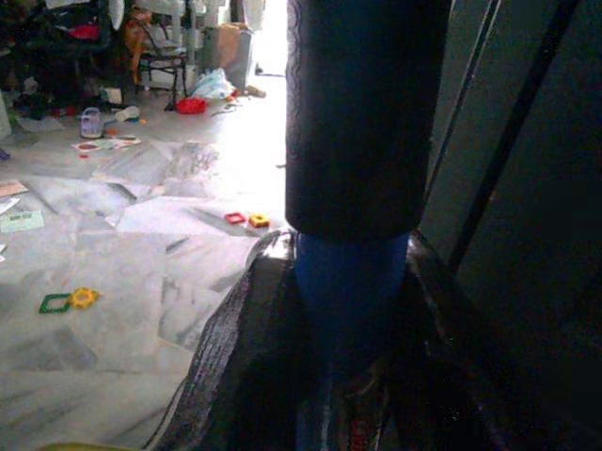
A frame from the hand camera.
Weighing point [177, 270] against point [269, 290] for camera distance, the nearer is point [269, 290].
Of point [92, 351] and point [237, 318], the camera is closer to point [237, 318].
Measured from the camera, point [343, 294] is 65 mm away.
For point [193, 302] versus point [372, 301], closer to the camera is point [372, 301].
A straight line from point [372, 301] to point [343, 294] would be 6 mm long.
